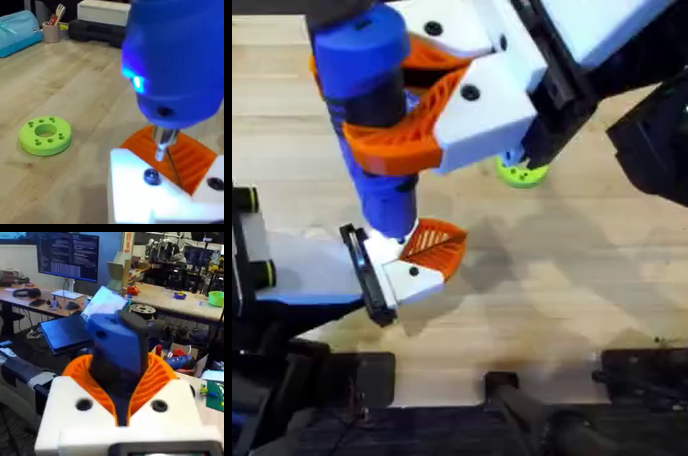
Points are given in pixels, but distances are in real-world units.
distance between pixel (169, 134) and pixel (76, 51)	695 mm
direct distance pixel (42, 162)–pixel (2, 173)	61 mm
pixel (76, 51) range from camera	783 mm
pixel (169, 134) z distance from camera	137 mm
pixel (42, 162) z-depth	376 mm
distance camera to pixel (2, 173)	351 mm
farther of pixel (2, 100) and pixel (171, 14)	pixel (2, 100)
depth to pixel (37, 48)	781 mm
